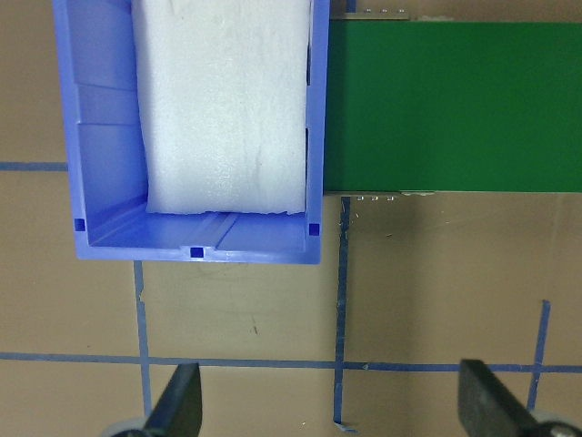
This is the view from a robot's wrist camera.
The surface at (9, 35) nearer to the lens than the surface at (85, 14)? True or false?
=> False
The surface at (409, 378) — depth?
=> 0.518 metres
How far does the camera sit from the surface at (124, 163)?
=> 0.402 metres
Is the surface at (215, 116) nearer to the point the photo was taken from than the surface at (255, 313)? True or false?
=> True
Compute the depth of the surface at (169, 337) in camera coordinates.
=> 0.514 metres
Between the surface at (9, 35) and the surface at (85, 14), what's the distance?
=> 0.175 metres
